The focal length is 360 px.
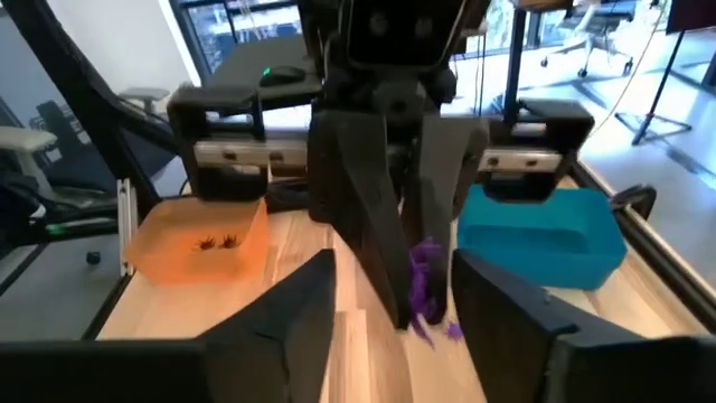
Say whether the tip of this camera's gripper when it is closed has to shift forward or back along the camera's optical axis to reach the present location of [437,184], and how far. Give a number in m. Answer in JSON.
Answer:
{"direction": "forward", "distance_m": 0.030}

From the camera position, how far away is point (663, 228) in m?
1.611

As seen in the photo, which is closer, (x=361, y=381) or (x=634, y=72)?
(x=361, y=381)

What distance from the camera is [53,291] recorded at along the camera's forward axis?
1.742 metres

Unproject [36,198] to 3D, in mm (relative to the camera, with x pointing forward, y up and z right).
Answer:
(643, 4, -589)

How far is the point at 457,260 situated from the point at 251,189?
120 millimetres

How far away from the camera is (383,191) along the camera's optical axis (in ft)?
0.438

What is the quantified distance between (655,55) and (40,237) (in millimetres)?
3718

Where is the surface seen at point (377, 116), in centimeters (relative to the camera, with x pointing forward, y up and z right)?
(14.4, 3.3, 0.5)

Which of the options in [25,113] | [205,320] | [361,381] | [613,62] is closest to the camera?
[361,381]

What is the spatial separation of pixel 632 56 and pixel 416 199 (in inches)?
142.64

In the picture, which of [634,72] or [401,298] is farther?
[634,72]

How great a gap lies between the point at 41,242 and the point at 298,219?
0.492 metres

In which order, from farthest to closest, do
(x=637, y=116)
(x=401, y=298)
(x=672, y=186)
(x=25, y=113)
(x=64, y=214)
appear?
(x=637, y=116) → (x=672, y=186) → (x=25, y=113) → (x=64, y=214) → (x=401, y=298)

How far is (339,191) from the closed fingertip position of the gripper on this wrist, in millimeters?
54

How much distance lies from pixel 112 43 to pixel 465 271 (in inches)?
143.39

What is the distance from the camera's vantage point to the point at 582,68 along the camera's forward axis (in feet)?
9.744

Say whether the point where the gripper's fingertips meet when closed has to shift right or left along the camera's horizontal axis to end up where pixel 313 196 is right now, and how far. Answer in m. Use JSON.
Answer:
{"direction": "left", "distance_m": 0.034}

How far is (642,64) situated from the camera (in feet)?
9.321

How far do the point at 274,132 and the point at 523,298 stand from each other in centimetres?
13.3

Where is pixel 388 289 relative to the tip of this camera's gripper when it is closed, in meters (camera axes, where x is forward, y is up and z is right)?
(0.008, -0.010, -0.003)

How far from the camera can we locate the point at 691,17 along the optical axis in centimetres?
223.6

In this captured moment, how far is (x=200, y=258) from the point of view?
0.496 m

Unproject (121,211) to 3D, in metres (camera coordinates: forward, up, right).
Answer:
(0.578, -0.016, -0.391)

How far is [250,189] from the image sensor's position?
0.605 ft

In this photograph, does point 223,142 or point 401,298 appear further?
point 223,142

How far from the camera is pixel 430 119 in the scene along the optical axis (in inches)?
5.82
